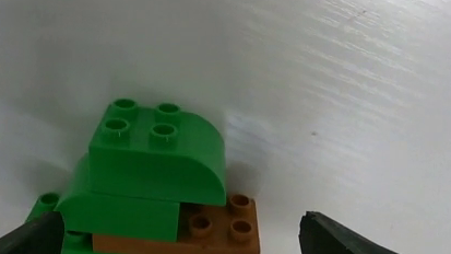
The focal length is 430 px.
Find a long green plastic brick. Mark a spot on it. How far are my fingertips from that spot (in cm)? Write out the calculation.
Where the fingertips would meet: at (180, 218), depth: about 14.9 cm
Long green plastic brick: at (162, 152), depth: about 14.0 cm
Ahead = object depth - fingertip depth = 14.0 - 14.9 = -0.9 cm
Right of the fingertips: about -0.6 cm
Down from the fingertips: about -2.2 cm
Straight-line distance = sqrt(ahead^2 + right^2 + down^2) = sqrt((-0.9)^2 + (-0.6)^2 + (-2.2)^2) = 2.5 cm
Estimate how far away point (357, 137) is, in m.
0.166
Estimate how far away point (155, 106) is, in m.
0.164
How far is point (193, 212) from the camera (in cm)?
16.6
